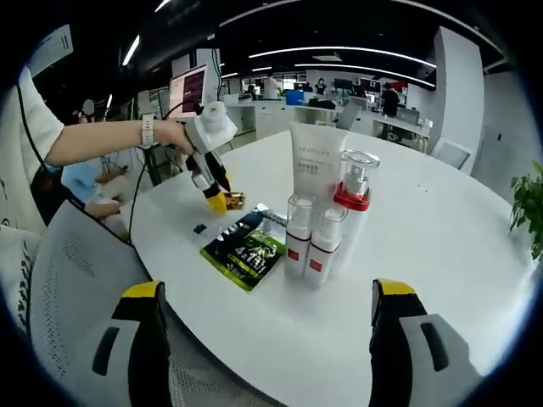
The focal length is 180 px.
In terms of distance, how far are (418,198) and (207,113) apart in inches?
20.90

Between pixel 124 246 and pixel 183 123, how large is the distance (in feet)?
0.84

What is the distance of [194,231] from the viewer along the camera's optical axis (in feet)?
1.04

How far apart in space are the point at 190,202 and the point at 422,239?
0.51 meters

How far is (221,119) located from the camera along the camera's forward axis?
25.0 cm

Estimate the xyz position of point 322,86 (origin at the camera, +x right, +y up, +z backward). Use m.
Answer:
(1.643, 3.611, -4.434)

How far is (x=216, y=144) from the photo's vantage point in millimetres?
277

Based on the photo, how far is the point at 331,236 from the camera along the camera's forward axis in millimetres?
160

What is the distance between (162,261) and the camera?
25.4 centimetres

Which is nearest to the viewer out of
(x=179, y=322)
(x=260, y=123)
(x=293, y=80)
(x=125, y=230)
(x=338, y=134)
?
(x=338, y=134)

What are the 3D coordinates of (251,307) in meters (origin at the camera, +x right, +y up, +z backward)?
(-0.022, -0.128, -0.197)

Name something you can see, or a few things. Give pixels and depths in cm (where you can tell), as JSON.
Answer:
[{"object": "lit screen", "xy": [189, 85], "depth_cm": 56.7}, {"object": "white pillar", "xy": [458, 85]}, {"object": "green plant", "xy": [527, 203]}, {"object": "grey mesh chair", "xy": [64, 288]}, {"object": "round white table", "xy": [441, 246]}]

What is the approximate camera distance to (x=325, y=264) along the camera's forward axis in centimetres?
17.9

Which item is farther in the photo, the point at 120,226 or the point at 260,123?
the point at 260,123

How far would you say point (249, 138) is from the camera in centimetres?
331.1

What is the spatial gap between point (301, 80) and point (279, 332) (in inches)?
239.72

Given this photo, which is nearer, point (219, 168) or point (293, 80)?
point (219, 168)

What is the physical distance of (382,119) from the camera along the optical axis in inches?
74.75
